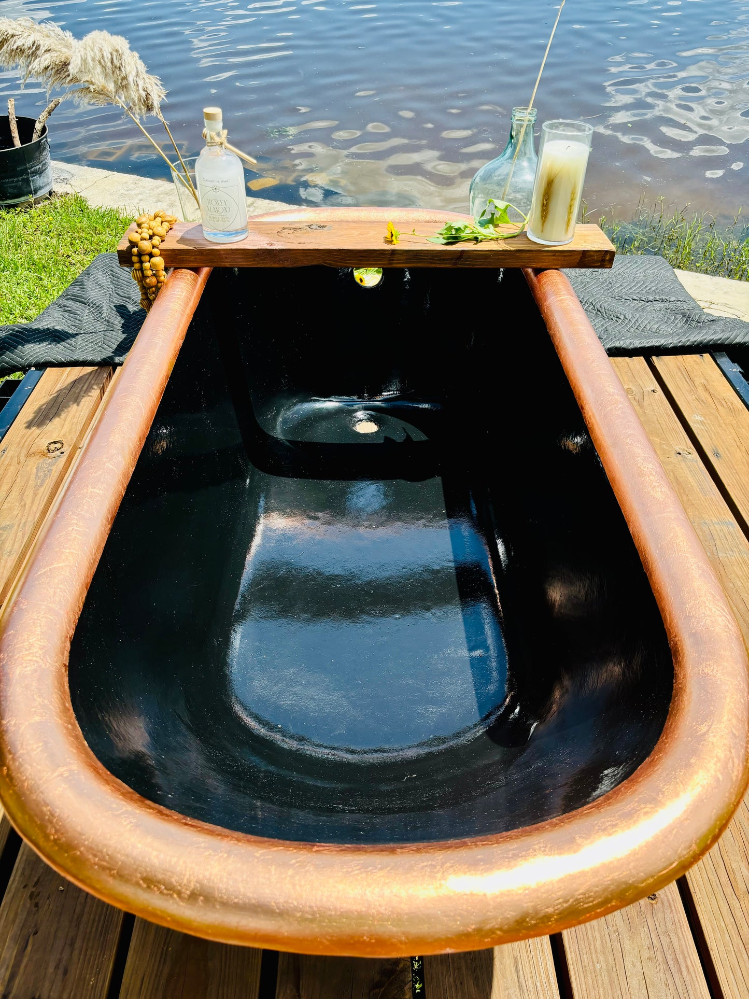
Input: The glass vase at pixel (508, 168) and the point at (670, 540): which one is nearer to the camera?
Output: the point at (670, 540)
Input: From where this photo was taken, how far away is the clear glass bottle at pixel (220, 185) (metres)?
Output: 1.522 metres
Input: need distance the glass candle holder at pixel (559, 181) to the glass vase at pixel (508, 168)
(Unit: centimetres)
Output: 25.7 centimetres
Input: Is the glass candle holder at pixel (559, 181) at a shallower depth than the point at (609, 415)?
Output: no
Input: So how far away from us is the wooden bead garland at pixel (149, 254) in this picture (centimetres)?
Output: 154.5 centimetres
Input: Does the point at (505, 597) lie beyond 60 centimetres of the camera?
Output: yes
